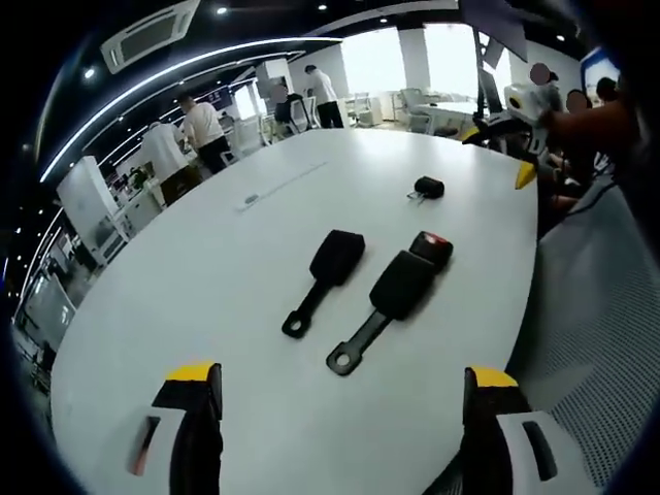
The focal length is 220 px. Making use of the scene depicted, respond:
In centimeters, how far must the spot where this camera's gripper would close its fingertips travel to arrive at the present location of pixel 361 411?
9.5

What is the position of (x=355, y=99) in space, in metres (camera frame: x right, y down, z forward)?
(0.294, -3.102, 3.315)

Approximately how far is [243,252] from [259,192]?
236 mm

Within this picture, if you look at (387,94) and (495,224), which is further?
(387,94)

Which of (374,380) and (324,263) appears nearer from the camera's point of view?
(374,380)

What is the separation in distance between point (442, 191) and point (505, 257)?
0.615 feet

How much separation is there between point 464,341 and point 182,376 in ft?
0.785

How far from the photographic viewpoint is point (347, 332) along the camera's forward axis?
0.746 ft

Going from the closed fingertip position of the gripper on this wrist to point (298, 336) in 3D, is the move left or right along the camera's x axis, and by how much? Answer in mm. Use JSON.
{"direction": "left", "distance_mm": 49}

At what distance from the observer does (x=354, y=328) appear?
0.229m

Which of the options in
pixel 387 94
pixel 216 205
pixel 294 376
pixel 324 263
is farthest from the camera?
pixel 387 94

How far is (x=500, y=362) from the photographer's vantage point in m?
0.164

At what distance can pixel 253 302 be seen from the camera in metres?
0.276

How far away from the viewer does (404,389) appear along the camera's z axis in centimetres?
17.4

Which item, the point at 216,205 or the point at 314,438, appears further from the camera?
the point at 216,205

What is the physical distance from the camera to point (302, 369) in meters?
0.205

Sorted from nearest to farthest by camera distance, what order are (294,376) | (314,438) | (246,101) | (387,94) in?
(314,438) → (294,376) → (387,94) → (246,101)

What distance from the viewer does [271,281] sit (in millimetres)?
297

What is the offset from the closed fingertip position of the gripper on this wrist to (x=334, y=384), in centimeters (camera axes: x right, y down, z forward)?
(-0.9, 6.0, 7.4)

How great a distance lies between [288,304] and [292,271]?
5.5cm

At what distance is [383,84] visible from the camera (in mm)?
3126

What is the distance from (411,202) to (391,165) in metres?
0.189

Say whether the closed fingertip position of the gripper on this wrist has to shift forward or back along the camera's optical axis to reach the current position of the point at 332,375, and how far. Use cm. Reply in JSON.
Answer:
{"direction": "forward", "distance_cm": 8.0}

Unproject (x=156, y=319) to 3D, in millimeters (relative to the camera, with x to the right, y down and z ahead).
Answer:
(-329, 102, 278)

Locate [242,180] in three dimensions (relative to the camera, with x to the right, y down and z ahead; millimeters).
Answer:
(-314, -263, 623)

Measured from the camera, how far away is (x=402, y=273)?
0.232m

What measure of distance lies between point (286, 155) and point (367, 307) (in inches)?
27.30
